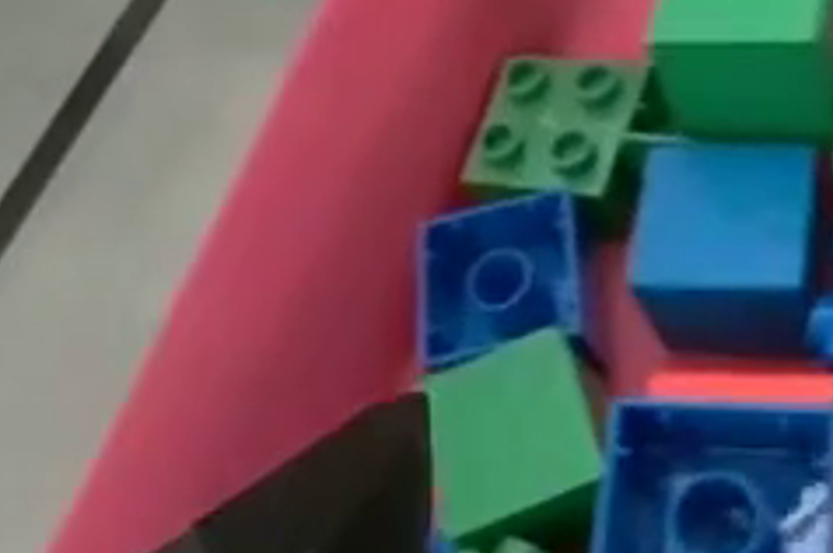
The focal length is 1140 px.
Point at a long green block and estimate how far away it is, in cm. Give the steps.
Location: (512, 407)
Edge pixels: (505, 345), (524, 533)
Apparent span = sqrt((524 - 505)^2 + (533 - 345)^2) = 189 px
Actual span: about 3.2 cm
Depth = focal length * actual span / apparent span = 1140 * 3.2 / 189 = 19.3 cm
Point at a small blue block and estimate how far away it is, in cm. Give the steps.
Location: (502, 264)
Edge pixels: (422, 291), (578, 269)
Apparent span = sqrt((578 - 422)^2 + (291 - 269)^2) = 158 px
Actual span: about 3.1 cm
Depth = focal length * actual span / apparent span = 1140 * 3.1 / 158 = 22.4 cm
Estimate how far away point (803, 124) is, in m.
0.201
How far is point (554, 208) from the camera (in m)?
0.224
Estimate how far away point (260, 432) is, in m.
0.200
